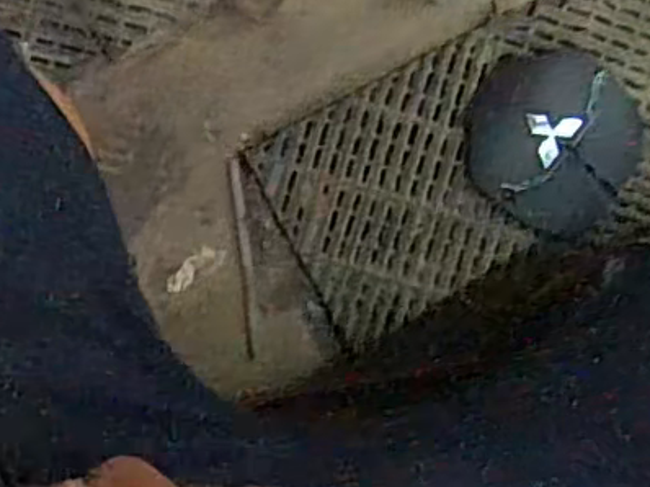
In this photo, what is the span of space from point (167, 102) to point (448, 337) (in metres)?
0.28

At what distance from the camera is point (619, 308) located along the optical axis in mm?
629

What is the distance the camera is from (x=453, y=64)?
72.6 cm

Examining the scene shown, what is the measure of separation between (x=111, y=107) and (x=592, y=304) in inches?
14.86

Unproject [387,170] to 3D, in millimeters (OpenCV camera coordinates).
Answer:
(48, -55, 721)

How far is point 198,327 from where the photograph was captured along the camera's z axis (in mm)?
734

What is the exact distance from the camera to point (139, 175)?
722 mm

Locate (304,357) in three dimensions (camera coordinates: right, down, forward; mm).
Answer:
(-16, 88, 733)

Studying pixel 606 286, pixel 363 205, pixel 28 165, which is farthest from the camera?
pixel 363 205

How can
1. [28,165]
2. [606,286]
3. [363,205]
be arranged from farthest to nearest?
[363,205], [606,286], [28,165]

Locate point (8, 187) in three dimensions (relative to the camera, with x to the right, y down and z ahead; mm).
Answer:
(-145, -26, 437)

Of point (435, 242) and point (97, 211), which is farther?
point (435, 242)

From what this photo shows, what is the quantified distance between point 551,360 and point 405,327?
13.1 cm

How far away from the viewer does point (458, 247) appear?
0.73 meters

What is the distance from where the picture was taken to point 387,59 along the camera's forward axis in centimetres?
73.4

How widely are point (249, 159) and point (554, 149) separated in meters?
0.23

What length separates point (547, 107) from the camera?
0.72 m

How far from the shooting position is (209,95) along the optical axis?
0.72 metres

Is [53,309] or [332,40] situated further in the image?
[332,40]

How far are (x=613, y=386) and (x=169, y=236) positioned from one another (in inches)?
13.60

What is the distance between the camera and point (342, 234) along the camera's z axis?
0.72m

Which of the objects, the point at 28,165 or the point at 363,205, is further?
the point at 363,205

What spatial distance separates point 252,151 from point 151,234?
101 mm
